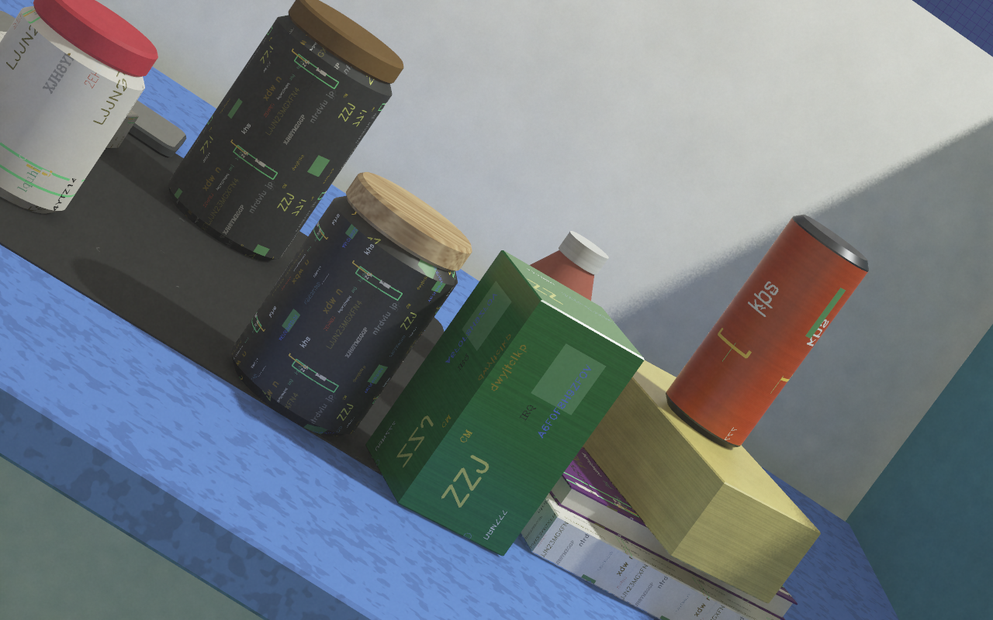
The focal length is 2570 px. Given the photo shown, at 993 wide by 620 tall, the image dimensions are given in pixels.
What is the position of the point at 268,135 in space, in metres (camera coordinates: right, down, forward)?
(-0.138, -0.106, 1.549)

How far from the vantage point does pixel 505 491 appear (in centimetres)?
132.9

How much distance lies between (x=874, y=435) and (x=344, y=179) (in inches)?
18.48

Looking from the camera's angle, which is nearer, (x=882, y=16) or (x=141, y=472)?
(x=141, y=472)

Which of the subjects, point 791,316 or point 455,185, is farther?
point 455,185

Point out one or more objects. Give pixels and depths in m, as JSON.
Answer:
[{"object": "box", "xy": [502, 404], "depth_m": 1.307}, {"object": "can", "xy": [766, 332], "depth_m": 1.449}]

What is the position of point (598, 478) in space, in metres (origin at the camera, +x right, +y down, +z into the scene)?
(0.058, 0.096, 1.456)

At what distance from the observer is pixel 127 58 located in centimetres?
134.8

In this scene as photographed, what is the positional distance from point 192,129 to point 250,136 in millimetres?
271

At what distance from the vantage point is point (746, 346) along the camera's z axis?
4.765 ft

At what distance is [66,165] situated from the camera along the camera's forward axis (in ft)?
4.463

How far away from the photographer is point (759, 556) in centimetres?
142.2

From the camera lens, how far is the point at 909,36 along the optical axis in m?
1.970

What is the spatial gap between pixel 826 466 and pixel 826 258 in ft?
2.091

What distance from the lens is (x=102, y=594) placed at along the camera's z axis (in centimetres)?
205.7

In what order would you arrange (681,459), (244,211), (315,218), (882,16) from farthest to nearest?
(882,16), (315,218), (244,211), (681,459)

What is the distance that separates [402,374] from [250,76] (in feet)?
0.669

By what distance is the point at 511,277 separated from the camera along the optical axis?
1.324m
